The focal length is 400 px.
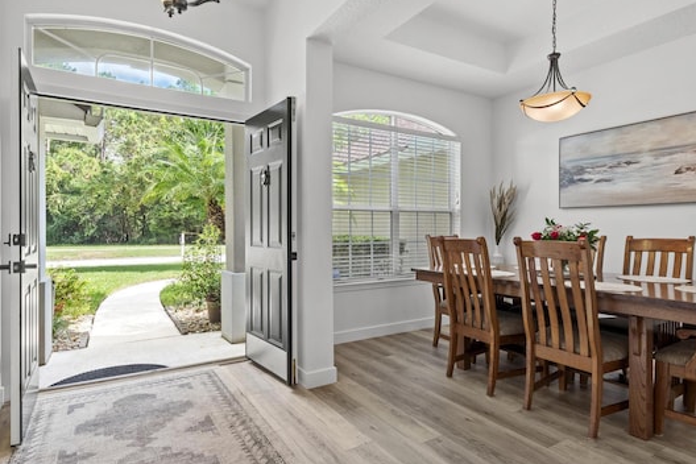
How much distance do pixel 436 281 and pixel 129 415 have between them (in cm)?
243

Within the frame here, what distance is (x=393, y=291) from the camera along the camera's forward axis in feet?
14.9

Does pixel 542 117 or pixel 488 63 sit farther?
pixel 488 63

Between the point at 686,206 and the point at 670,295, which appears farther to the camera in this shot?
the point at 686,206

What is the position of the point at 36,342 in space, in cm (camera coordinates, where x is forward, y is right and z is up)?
(265, -212, -75)

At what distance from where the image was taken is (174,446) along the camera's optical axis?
2148 millimetres

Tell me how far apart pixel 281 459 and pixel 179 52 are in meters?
3.08

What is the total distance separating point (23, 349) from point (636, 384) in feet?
11.1

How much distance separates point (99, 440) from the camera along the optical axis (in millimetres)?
2174

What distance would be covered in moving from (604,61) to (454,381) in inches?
138

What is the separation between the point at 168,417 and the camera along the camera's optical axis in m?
2.47

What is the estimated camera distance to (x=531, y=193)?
494 centimetres

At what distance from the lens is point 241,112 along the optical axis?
3.49 meters

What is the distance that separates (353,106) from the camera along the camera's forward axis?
4.25 meters

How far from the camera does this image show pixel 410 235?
4.79 meters

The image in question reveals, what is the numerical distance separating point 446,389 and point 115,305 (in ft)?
18.6

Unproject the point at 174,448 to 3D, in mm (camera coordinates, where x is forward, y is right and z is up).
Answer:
(2123, -921, -1146)

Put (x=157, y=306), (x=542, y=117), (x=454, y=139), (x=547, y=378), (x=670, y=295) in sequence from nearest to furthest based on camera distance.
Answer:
1. (x=670, y=295)
2. (x=547, y=378)
3. (x=542, y=117)
4. (x=454, y=139)
5. (x=157, y=306)

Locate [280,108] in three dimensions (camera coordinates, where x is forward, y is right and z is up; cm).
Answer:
(302, -52, 94)

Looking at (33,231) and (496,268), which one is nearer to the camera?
(33,231)

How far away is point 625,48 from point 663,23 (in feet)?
1.51

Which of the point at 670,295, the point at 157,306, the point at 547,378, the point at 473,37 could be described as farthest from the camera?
the point at 157,306

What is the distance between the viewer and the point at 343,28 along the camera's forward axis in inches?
113
